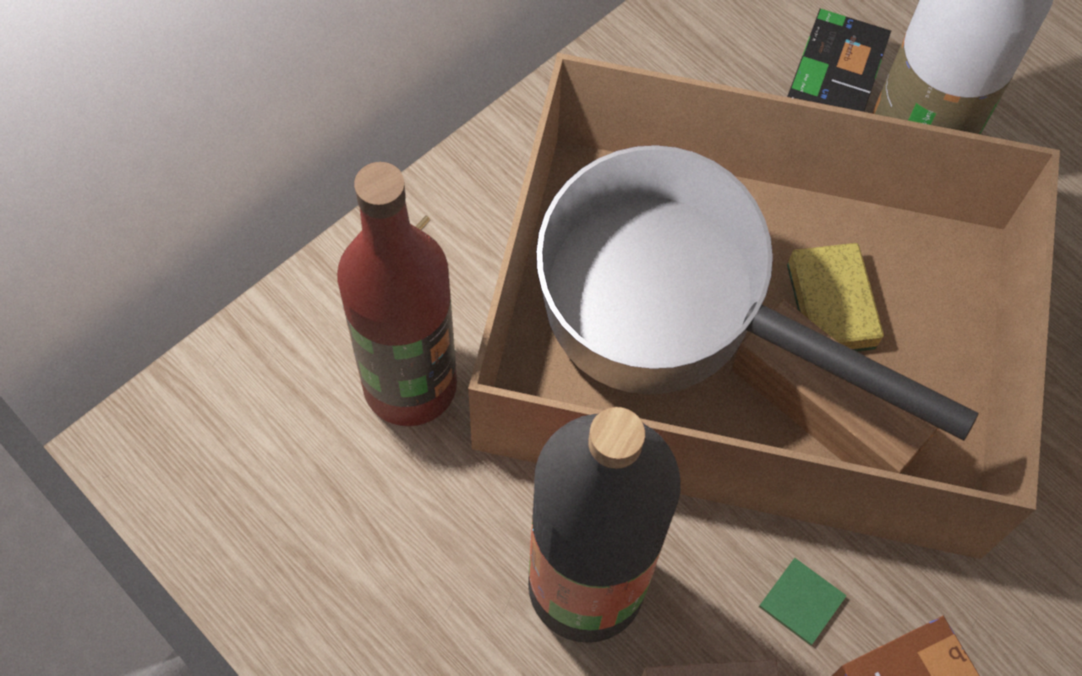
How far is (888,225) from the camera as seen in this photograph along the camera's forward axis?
1175mm

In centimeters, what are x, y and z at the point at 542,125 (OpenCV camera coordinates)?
(0.1, -16.5, 107.0)

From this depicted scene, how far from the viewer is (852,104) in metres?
1.144

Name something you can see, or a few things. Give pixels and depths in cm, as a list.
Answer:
- pot [683,283]: 108.8 cm
- block [832,404]: 104.6 cm

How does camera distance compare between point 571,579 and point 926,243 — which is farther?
point 926,243

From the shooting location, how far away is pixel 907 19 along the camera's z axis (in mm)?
1274

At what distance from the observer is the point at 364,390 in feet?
3.509

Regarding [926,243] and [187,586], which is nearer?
[187,586]

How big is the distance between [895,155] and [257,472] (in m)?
0.569

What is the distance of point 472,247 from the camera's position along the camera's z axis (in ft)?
3.804

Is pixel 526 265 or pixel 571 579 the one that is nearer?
pixel 571 579

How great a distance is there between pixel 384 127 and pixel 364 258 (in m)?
0.358

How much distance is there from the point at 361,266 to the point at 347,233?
0.271 meters

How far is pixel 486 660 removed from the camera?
1.011m

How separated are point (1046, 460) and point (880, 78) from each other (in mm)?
378

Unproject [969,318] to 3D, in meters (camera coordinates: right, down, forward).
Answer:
(0.354, -0.016, 1.138)

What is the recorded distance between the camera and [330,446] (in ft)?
3.541

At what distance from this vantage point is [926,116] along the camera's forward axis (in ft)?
3.549
